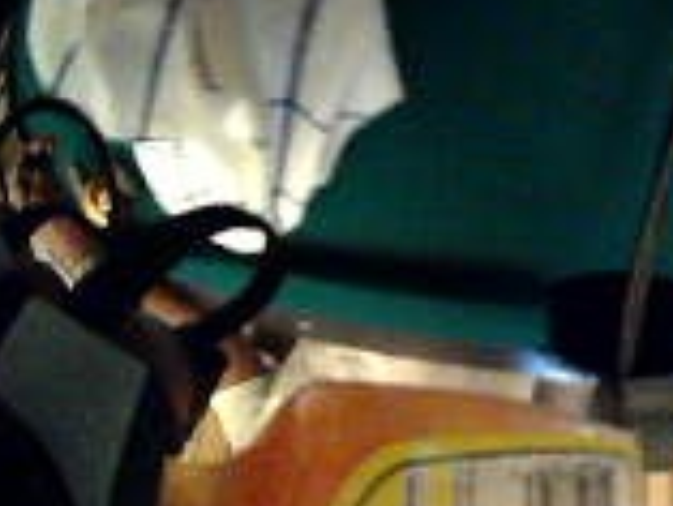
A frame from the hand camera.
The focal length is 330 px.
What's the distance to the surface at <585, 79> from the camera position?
I'd estimate 3.2 inches.
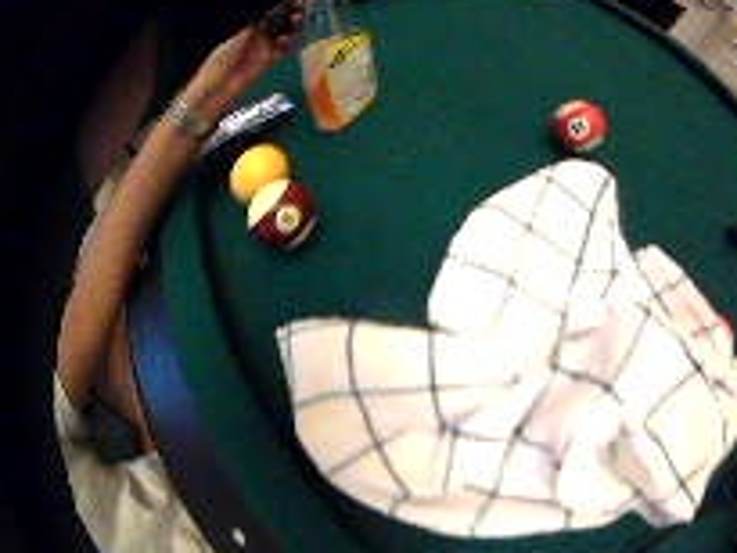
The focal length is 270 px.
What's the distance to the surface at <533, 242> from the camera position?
I'd estimate 7.4 inches.
